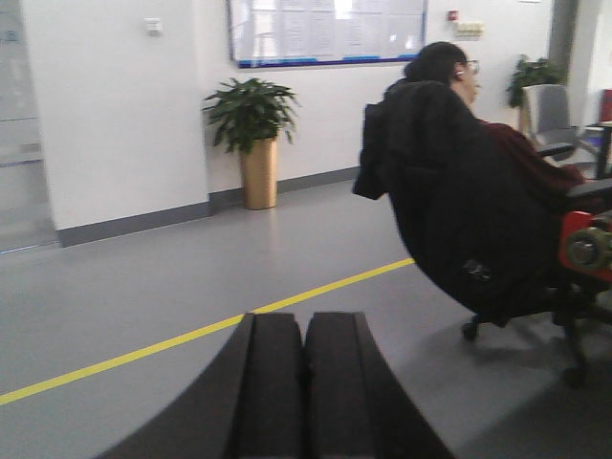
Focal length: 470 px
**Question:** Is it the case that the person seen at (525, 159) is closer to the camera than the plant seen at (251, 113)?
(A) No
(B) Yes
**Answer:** B

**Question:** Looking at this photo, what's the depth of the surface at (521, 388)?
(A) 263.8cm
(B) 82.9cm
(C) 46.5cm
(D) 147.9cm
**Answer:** D

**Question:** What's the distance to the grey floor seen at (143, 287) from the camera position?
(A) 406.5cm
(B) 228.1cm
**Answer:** B

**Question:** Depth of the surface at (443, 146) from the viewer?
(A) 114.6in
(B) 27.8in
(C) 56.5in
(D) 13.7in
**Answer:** C

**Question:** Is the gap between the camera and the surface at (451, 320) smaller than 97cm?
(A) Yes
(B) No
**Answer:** B

